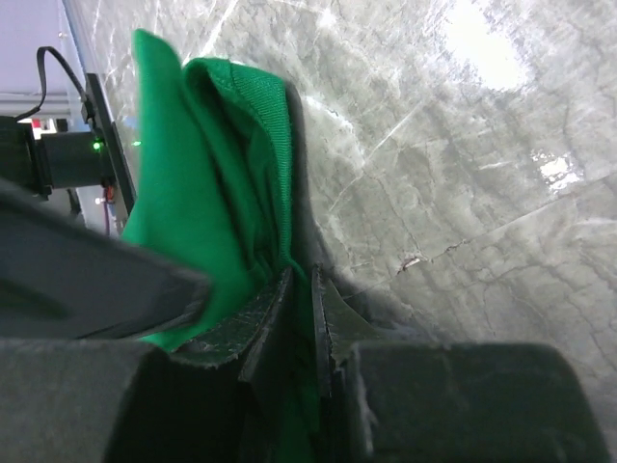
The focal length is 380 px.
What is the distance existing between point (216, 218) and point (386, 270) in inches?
2.77

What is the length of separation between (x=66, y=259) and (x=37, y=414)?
8.6cm

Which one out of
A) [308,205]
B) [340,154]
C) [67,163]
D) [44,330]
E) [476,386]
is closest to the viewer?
[476,386]

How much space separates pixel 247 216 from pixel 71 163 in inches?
13.85

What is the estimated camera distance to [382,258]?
12.3 cm

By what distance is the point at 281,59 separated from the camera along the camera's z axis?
5.78 inches

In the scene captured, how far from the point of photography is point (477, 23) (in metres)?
0.08

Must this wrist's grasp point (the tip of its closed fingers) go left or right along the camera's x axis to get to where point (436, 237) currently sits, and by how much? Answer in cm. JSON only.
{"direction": "right", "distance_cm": 3.8}

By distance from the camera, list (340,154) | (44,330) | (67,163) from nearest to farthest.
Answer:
(44,330), (340,154), (67,163)

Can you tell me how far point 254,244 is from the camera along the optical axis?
15.3cm

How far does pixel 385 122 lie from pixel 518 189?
0.141 ft

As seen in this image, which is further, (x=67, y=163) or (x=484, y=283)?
(x=67, y=163)

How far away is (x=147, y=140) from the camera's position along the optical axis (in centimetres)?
15.0

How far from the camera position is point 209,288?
0.375ft

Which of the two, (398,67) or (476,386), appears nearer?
(476,386)

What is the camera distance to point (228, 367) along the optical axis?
64 mm

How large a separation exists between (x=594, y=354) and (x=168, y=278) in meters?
0.10

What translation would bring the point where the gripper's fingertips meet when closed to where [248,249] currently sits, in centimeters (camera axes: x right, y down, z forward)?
(-2.2, -1.0, 0.5)

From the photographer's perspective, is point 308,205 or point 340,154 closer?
point 340,154

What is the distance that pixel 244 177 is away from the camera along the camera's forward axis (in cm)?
15.7

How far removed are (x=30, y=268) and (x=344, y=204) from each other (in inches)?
3.71

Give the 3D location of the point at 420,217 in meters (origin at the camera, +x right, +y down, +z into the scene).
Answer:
(0.030, -0.003, 0.107)

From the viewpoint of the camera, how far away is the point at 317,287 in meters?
0.13

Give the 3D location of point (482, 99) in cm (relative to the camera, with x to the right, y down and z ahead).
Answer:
(3.8, -3.0, 8.7)

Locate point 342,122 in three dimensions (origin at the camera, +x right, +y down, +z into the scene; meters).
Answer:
(0.009, -0.036, 0.125)

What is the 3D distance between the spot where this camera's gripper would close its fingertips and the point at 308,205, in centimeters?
2.8

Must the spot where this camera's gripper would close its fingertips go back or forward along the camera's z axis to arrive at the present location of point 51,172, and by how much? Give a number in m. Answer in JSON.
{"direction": "forward", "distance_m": 0.247}
